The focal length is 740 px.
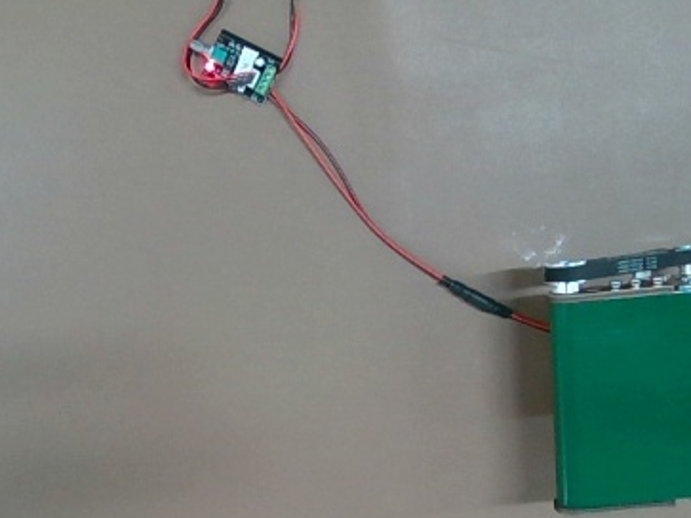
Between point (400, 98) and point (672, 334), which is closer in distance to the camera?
point (672, 334)

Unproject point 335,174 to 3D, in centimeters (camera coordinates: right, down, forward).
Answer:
(-0.8, -6.2, 56.3)

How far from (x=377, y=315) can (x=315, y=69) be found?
18.8 centimetres

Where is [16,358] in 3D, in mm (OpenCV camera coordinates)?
(-259, 78, 553)

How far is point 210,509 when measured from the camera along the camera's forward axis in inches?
22.58

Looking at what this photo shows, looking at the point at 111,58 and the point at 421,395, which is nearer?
the point at 111,58

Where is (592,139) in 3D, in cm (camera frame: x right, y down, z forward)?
(18.1, -8.6, 57.6)

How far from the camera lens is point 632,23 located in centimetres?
57.2

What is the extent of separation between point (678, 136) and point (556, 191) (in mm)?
97

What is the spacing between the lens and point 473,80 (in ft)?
1.858

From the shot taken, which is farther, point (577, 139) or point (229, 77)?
point (577, 139)

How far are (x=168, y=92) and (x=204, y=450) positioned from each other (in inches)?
10.87

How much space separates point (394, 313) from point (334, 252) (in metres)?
0.067

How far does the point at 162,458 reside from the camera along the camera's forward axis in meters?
0.568

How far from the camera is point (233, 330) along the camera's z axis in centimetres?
56.5

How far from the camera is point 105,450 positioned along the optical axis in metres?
0.563

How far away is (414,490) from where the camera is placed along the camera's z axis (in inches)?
23.05

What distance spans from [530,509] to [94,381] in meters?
0.364

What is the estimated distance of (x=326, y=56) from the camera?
55.6cm

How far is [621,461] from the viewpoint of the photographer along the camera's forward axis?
0.523m

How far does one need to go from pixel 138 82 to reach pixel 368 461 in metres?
0.340
